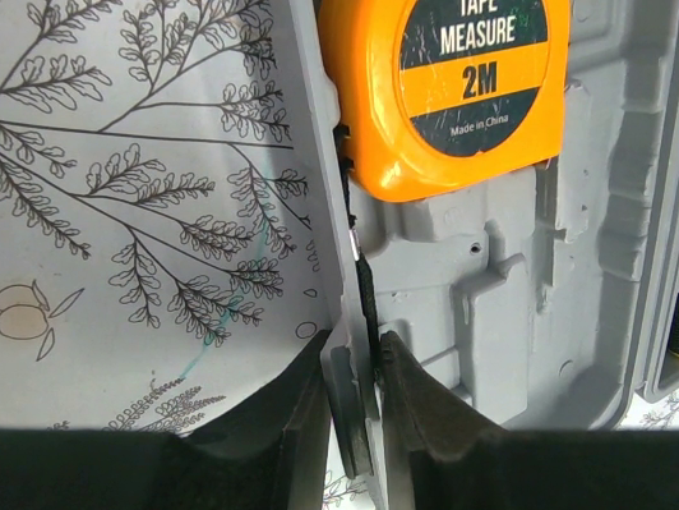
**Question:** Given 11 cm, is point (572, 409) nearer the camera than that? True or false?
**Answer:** false

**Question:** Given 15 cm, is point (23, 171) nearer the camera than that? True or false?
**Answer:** true

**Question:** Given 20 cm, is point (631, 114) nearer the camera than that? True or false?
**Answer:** true

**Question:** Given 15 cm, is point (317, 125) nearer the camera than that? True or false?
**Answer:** true

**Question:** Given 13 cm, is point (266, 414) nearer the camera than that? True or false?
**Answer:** true

